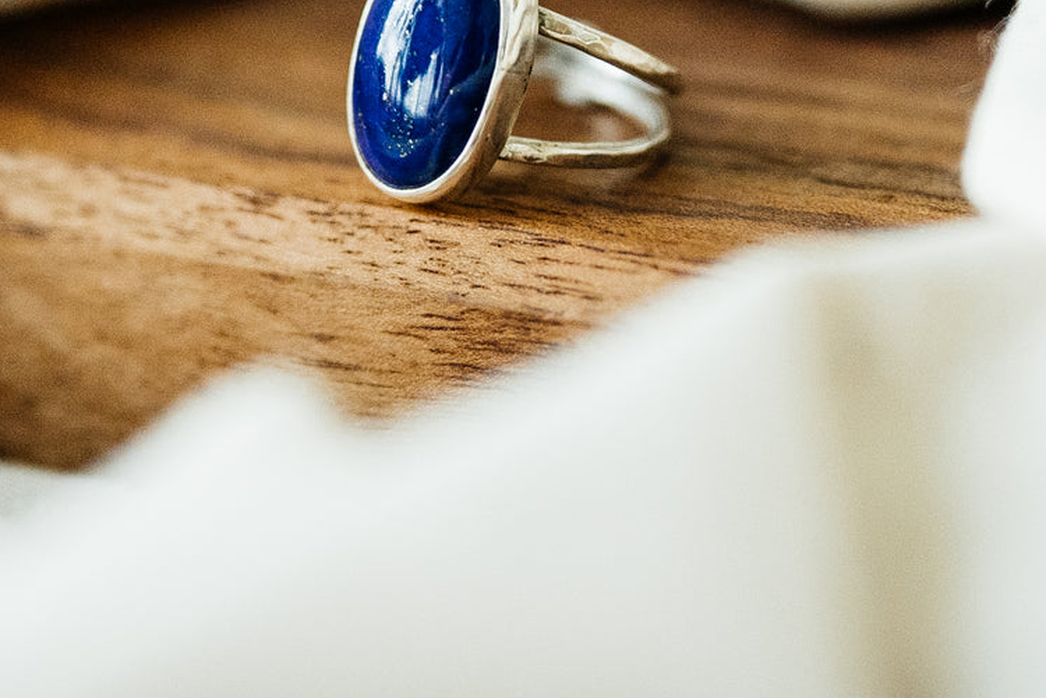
* **camera depth of the ring near (480, 67):** 13.4 centimeters.
